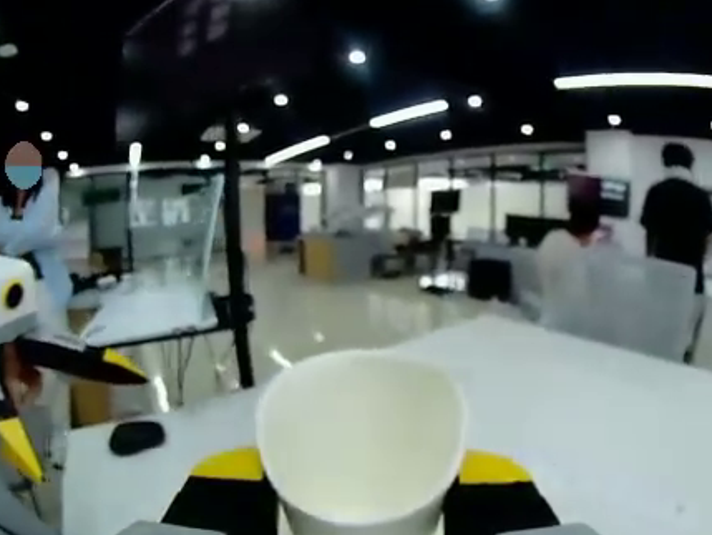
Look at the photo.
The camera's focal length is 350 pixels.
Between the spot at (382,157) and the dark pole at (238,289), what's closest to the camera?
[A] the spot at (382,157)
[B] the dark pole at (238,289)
[B] the dark pole at (238,289)
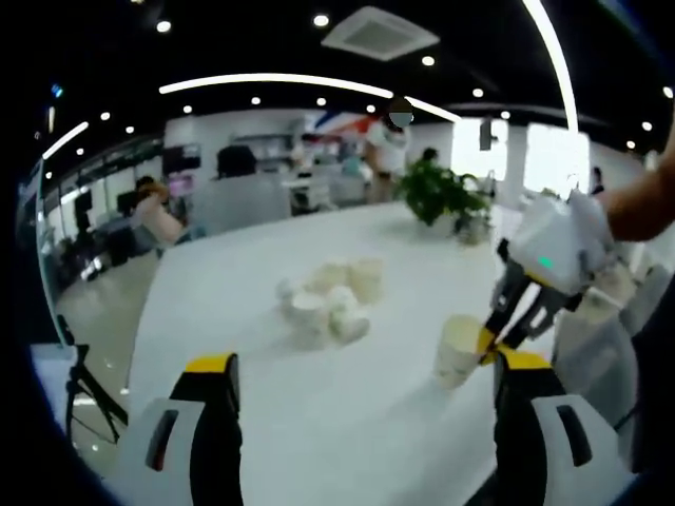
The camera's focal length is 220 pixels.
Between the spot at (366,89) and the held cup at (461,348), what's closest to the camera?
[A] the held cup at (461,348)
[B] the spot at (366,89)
[A] the held cup at (461,348)
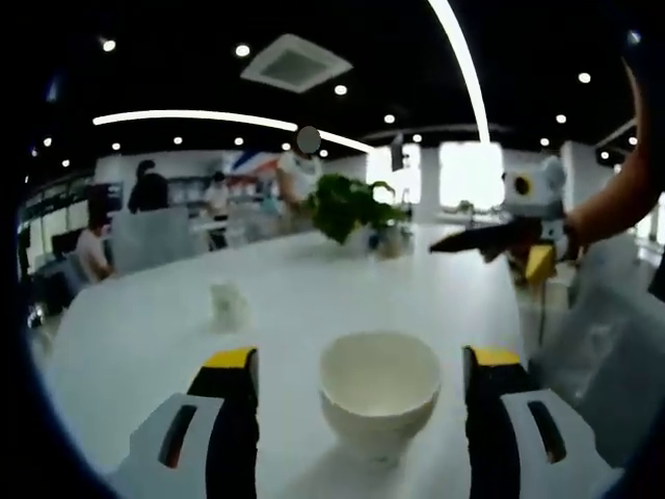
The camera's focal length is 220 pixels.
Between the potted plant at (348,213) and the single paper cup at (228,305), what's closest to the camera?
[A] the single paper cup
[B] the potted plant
[A] the single paper cup
